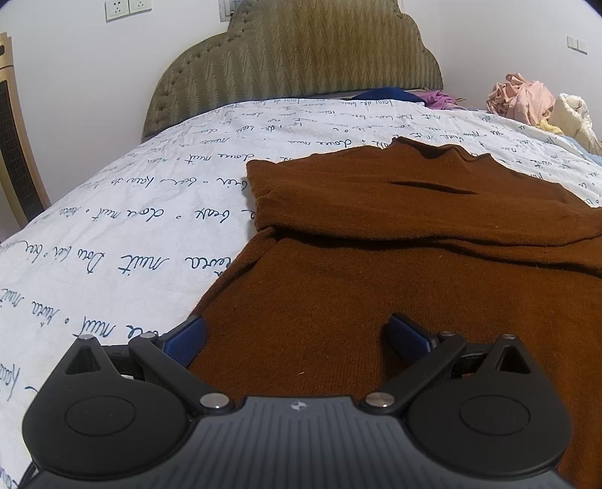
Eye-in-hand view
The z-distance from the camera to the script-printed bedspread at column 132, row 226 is 234 mm.
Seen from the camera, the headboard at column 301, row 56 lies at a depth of 1039 mm.
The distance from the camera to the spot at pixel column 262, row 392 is 112 mm.
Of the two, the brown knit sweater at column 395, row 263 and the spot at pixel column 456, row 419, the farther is the brown knit sweater at column 395, row 263.
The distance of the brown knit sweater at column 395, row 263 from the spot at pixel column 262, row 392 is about 117 mm.
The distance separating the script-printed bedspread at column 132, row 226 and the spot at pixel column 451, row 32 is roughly 2496 mm.
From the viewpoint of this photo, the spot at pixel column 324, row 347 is 132 mm away.
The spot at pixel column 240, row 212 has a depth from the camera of 247 mm.
